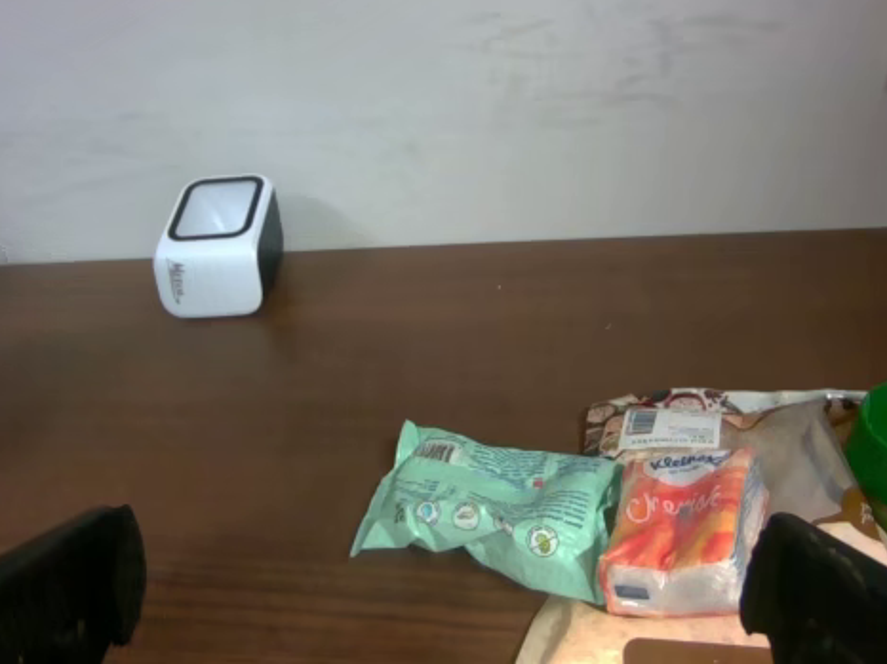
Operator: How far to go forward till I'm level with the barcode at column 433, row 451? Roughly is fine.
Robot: approximately 18 centimetres
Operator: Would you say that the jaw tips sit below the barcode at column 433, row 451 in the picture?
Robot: yes
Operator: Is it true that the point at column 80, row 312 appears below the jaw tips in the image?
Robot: no
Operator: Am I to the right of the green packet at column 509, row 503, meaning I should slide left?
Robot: no
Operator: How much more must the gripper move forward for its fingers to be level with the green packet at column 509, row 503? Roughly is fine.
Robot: approximately 14 centimetres
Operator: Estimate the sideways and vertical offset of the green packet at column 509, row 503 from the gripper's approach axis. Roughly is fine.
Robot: 3 centimetres right, 12 centimetres down
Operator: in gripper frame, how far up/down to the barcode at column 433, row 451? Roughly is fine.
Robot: 12 centimetres down
